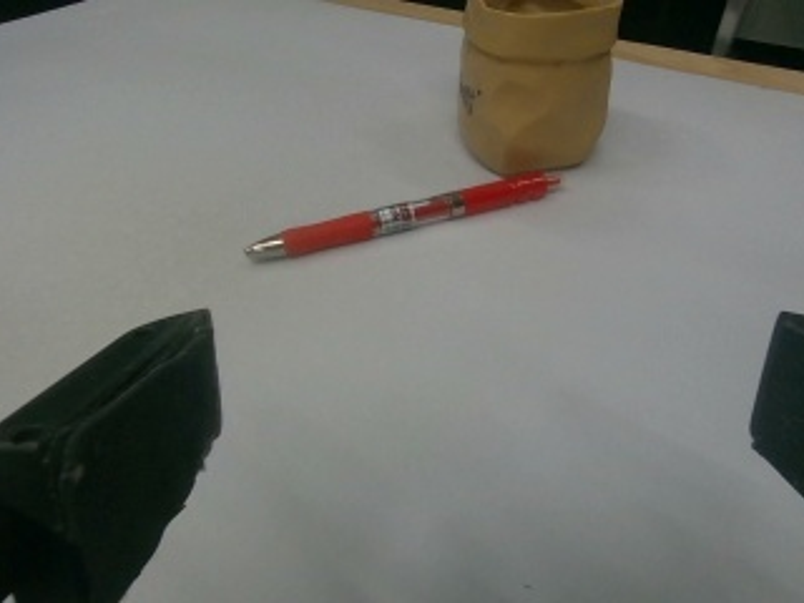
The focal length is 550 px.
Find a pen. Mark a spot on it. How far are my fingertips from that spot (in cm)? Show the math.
Where the fingertips would meet: at (472, 333), depth ≈ 11.2 cm
Pen: at (350, 229), depth ≈ 23.7 cm
Forward = object depth − fingertip depth = 23.7 − 11.2 = 12.5 cm
Right of the fingertips ≈ -4.3 cm
Down from the fingertips ≈ -3.7 cm
Straight-line distance = √(forward² + right² + down²) = √(12.5² + (-4.3)² + (-3.7)²) = 13.7 cm
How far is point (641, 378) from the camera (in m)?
0.186
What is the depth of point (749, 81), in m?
0.405
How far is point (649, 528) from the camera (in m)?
0.149
